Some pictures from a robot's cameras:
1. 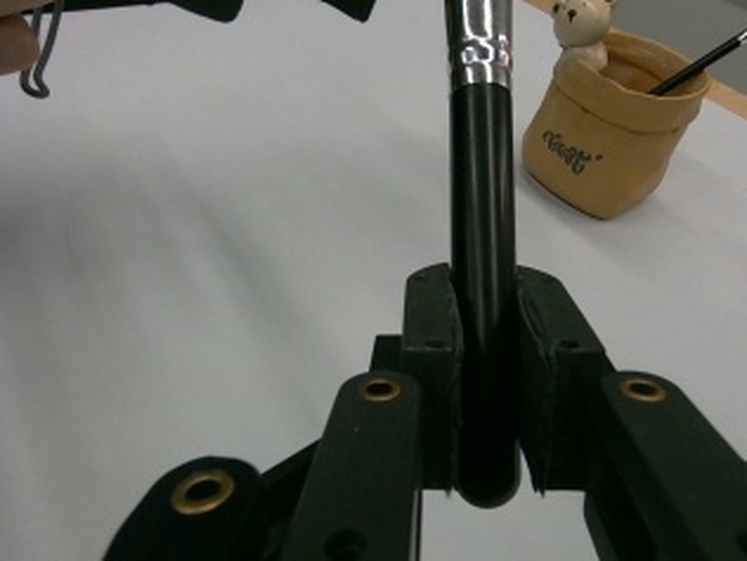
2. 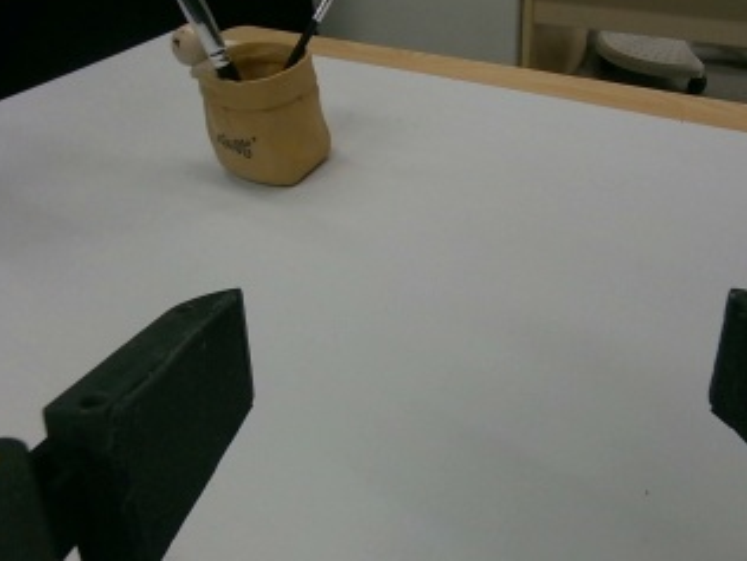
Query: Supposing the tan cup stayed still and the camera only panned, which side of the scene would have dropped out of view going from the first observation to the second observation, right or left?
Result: Left.
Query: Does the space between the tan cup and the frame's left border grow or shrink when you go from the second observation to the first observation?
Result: Grow.
